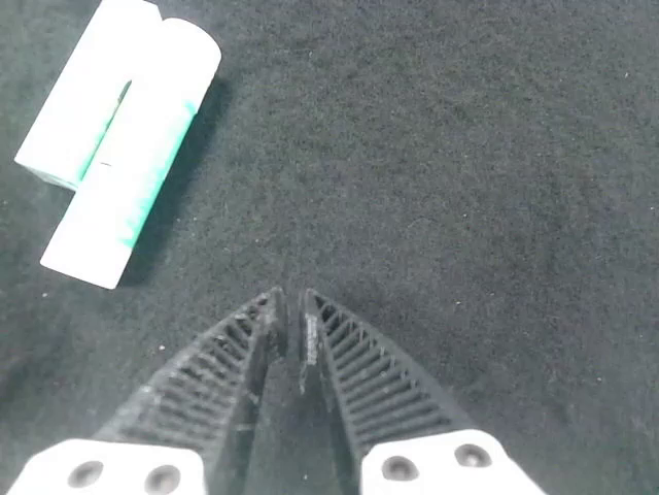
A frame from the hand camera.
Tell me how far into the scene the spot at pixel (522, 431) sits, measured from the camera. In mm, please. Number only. 156
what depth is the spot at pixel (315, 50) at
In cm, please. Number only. 16.9
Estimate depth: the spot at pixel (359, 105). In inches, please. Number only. 6.6
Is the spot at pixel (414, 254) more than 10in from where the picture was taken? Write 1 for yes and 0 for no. 0
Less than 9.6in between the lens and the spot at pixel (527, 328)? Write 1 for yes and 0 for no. 1
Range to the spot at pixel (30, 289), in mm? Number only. 139
